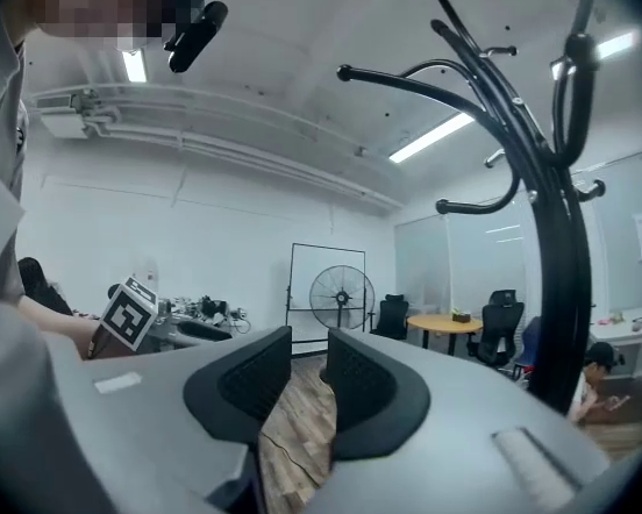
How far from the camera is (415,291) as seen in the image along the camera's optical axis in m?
2.837

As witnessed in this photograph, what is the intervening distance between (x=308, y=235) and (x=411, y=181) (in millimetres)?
2197

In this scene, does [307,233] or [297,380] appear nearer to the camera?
[297,380]

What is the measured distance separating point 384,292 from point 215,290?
279.4 centimetres

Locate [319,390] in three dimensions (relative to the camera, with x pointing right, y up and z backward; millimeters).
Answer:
(-6, -1466, -1698)

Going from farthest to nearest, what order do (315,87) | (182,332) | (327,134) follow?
(327,134), (315,87), (182,332)

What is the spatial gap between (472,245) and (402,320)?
154.9cm

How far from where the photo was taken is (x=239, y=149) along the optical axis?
172.9 centimetres

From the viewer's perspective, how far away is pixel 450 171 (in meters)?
2.254

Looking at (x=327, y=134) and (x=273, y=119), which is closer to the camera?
(x=273, y=119)

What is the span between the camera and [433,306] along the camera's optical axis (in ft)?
8.278

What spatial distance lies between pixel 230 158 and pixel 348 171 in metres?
1.965

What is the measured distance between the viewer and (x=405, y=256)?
10.176 ft

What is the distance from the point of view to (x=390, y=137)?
253.6 centimetres

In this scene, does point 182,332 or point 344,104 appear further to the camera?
point 344,104

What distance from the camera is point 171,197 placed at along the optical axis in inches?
69.31

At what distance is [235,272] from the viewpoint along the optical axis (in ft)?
7.010

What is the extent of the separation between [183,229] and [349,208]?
2.700 m

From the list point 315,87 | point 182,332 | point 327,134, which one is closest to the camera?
point 182,332

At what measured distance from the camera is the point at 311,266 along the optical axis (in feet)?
7.729

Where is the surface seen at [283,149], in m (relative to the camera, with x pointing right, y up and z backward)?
(-0.579, 1.666, -2.389)

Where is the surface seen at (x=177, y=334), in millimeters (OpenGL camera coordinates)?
(-202, -115, -197)

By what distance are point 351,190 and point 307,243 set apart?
1125 mm
